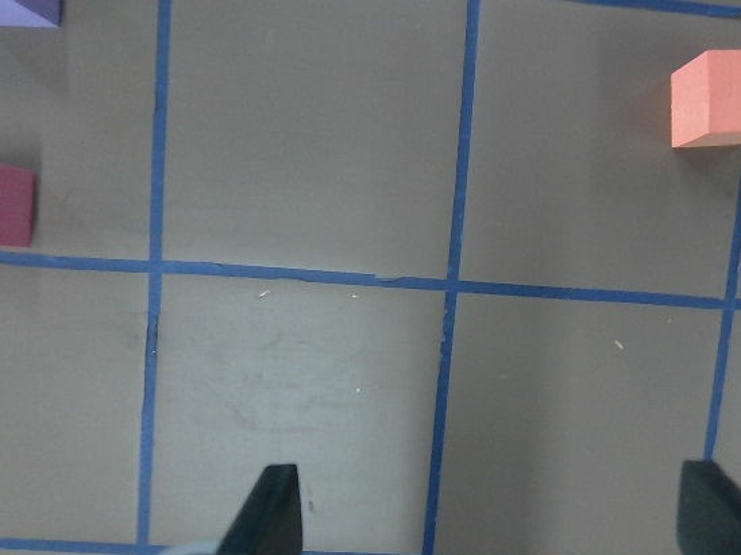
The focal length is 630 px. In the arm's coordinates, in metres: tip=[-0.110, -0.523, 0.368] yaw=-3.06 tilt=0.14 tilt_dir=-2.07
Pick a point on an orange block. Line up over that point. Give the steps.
Orange block: pixel (730, 91)
Where the gripper would land: (432, 330)
Gap right in the image ≈ 0.219 m
Gap up in the image ≈ 0.180 m
Image right, in the arm's axes = (cos(yaw), sin(yaw)) = (cos(-3.06), sin(-3.06)) = (-0.997, -0.082)
Image up, in the arm's axes = (-sin(yaw), cos(yaw)) = (0.082, -0.997)
Move = gap right × image right + gap up × image up = 0.219 × (-0.997, -0.082) + 0.180 × (0.082, -0.997) = (-0.204, -0.197) m
New position = tip + move = (-0.110, -0.523) + (-0.204, -0.197) = (-0.314, -0.720) m
Distance to move = √((-0.204)² + (-0.197)²) = 0.284 m
Lined up already (within 0.02 m)? 0.284 ≥ 0.02, so no
